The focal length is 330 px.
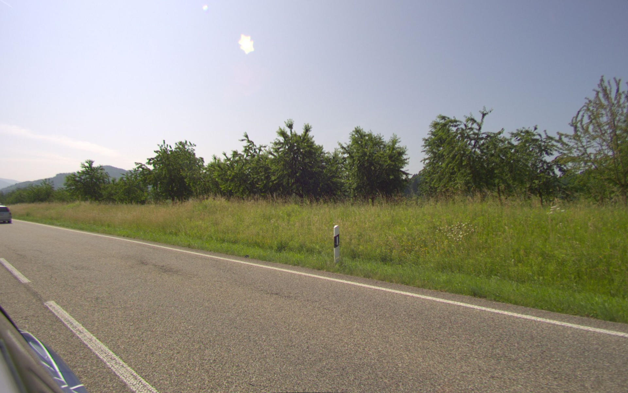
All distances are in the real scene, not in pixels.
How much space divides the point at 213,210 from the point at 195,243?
6129 millimetres

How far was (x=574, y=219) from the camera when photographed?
790cm

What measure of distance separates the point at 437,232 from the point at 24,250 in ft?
41.8

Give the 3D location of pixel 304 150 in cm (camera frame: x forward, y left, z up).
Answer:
(2489, 38, 334)

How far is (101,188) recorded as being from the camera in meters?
50.1

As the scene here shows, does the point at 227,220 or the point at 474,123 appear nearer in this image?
the point at 227,220

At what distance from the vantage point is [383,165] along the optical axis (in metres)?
22.4

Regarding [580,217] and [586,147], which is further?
[586,147]

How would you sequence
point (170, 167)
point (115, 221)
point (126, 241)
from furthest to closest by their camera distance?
1. point (170, 167)
2. point (115, 221)
3. point (126, 241)

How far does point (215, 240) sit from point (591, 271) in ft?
37.6

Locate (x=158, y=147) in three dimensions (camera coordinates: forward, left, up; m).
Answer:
(39.16, 18.08, 5.59)

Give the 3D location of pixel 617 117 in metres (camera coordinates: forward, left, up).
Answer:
(17.72, -16.75, 4.13)

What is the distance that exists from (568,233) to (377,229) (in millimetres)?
4588

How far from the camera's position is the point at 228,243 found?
12.4 metres

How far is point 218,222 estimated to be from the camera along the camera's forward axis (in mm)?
14430

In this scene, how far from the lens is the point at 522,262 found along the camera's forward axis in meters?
6.61

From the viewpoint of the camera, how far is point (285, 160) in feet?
82.0

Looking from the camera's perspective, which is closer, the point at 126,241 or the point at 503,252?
the point at 503,252

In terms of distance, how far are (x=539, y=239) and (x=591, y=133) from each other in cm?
1320

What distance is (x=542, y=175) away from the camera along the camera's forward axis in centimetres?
2421

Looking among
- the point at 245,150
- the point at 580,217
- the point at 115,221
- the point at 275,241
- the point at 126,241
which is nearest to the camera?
the point at 580,217

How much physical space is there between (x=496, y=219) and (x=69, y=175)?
6111 cm

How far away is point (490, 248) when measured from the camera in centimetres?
747
